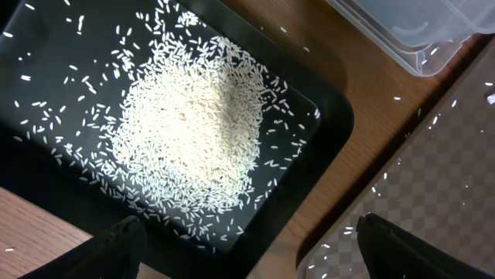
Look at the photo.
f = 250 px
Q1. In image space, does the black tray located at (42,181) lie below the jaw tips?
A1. Nope

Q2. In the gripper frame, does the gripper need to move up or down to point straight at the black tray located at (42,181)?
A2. Down

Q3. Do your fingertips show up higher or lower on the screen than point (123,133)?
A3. Lower

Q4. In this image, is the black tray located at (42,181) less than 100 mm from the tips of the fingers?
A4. Nope

